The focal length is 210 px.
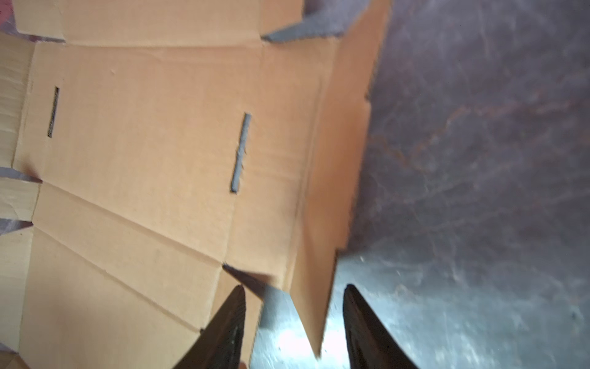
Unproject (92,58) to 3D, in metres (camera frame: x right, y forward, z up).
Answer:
(-0.219, 0.227, 0.125)

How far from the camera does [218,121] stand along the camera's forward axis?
16.5 centimetres

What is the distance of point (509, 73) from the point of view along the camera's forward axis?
0.105m

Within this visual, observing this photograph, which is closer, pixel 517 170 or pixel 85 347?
pixel 517 170

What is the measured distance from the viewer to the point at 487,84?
108 mm

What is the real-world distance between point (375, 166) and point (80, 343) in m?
0.335

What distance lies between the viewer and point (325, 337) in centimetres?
13.3

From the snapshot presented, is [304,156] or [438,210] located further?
[304,156]

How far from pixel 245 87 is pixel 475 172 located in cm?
15.3

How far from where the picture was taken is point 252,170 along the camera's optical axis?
6.06 inches

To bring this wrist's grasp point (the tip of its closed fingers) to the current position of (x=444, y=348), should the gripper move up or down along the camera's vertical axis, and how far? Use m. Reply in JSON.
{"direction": "down", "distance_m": 0.035}

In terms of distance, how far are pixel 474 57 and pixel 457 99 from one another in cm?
2.2

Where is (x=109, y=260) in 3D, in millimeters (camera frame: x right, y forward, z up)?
(-181, 206, -75)

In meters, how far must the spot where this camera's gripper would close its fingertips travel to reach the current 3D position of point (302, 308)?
0.031

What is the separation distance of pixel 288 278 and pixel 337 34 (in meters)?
0.156

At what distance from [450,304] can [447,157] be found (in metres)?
0.074

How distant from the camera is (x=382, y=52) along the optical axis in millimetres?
126

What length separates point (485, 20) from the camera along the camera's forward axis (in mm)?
109

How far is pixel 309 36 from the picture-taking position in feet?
0.465

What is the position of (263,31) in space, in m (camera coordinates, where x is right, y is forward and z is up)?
(-0.021, 0.154, 0.103)

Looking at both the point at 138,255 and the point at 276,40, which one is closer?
the point at 276,40

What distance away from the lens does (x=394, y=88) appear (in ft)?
0.404

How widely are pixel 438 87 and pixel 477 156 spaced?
0.132 feet

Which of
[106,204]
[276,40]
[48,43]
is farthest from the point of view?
[48,43]

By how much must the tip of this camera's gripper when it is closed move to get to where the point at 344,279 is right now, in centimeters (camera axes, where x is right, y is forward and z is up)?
(3.4, 3.6, -0.8)

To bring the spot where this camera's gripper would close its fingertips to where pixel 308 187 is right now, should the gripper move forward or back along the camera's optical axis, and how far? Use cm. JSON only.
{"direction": "forward", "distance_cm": 4.4}

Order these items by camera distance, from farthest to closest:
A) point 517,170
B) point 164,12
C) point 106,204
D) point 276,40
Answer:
point 106,204 → point 164,12 → point 276,40 → point 517,170
